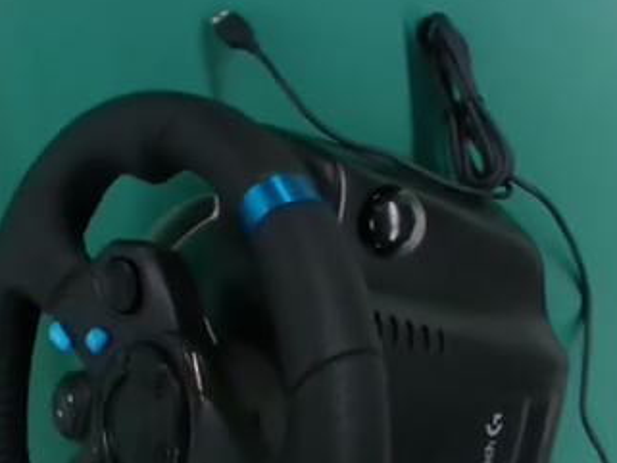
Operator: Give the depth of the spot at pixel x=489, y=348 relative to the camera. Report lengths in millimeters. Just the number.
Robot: 414
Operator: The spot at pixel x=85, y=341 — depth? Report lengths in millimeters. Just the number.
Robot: 360
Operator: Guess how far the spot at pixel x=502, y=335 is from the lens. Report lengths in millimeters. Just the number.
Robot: 424
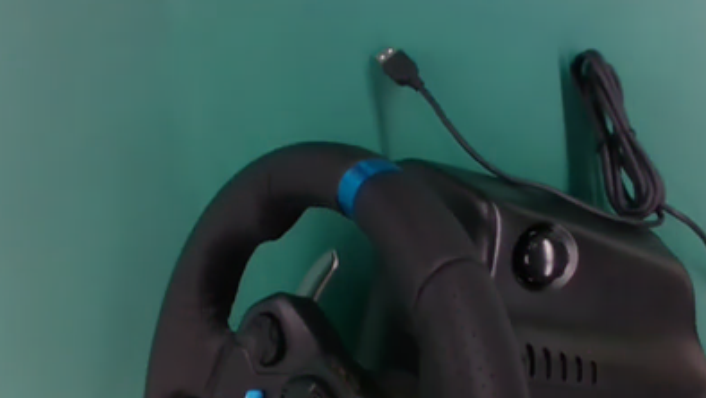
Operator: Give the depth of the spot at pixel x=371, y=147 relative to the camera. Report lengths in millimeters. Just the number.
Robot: 502
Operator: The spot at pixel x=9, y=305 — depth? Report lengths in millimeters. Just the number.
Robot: 544
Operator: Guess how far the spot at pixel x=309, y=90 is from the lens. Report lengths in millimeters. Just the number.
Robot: 505
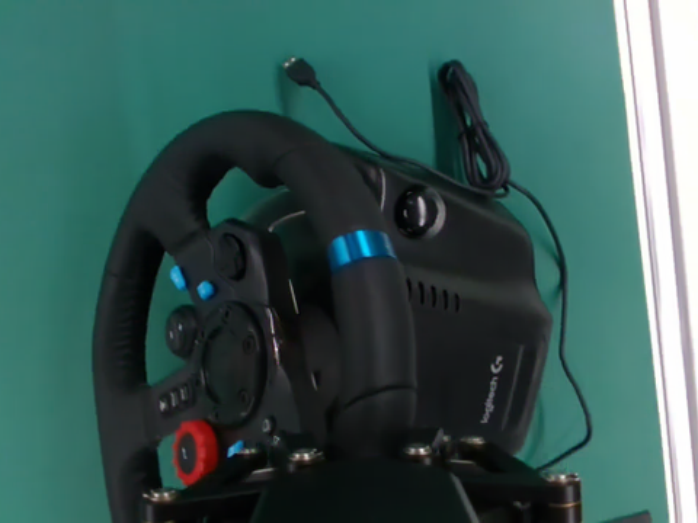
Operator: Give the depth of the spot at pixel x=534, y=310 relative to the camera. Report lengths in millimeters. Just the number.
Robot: 447
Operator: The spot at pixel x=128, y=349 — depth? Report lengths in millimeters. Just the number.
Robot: 409
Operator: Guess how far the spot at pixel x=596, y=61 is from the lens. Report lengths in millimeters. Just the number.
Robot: 501
